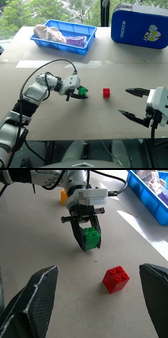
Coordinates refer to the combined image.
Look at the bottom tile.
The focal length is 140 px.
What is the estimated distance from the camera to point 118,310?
0.236 meters

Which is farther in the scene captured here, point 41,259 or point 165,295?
point 41,259

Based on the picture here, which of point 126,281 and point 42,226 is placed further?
point 42,226

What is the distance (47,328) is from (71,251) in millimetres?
231

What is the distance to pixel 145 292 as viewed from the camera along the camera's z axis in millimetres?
90

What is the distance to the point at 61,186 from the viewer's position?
31.1cm

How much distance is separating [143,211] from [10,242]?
435 millimetres

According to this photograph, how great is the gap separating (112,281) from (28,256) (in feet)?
0.563

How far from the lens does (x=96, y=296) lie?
0.812ft

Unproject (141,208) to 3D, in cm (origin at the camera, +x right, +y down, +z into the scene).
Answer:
(21.2, -17.0, 50.1)

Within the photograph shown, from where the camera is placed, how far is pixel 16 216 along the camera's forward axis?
1.146 ft

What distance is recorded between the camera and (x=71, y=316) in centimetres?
21.8

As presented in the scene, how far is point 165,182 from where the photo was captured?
57.4 cm

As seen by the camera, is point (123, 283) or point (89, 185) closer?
point (123, 283)

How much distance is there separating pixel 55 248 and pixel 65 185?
0.140 meters

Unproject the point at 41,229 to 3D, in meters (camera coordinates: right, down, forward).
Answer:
(-0.103, -0.059, 0.334)

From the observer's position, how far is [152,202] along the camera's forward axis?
1.556ft
